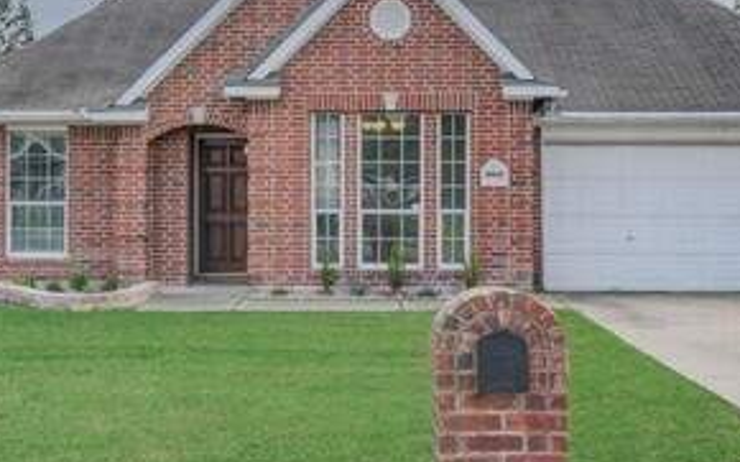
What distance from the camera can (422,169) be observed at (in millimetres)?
17993

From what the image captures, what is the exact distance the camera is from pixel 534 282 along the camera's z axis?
18726mm

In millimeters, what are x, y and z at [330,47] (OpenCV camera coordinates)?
(-530, -2457, 17690)

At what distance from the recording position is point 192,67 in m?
18.4

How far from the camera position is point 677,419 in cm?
920

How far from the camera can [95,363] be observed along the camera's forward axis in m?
11.9

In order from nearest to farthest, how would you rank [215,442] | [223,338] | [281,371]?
[215,442]
[281,371]
[223,338]

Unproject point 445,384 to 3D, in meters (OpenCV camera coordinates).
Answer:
(0.29, 0.58, 5.19)

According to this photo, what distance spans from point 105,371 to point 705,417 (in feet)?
16.5

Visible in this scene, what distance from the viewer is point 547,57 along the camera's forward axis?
1996 centimetres

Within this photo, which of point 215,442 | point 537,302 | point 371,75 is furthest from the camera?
point 371,75

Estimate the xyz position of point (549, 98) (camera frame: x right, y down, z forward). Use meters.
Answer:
(2.42, -1.79, 17.96)

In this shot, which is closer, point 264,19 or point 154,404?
point 154,404

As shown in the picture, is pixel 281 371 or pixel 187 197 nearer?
pixel 281 371

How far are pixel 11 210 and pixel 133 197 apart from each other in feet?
6.98

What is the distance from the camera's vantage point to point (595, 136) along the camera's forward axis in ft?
61.1

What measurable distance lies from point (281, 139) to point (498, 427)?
42.0 ft

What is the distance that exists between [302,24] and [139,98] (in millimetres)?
2584

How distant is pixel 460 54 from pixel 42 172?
252 inches

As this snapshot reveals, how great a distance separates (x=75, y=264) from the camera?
1918 centimetres

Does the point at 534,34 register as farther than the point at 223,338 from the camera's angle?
Yes

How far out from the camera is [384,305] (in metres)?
16.8

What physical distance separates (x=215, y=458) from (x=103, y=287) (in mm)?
10411
